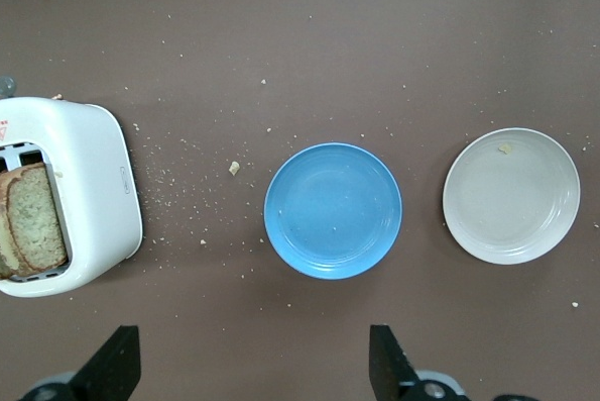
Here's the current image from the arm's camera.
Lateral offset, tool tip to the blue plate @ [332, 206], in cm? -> right by 8.5 cm
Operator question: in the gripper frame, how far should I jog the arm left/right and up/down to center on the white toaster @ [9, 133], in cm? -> left by 27.9 cm, up by 9.6 cm
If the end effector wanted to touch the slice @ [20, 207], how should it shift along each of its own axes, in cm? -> left by 24.1 cm, up by 2.3 cm, forward by 21.2 cm
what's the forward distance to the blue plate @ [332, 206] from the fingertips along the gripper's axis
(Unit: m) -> 0.413 m
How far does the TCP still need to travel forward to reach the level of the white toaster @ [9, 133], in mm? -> 258 mm
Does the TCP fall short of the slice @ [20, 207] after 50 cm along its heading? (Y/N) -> N
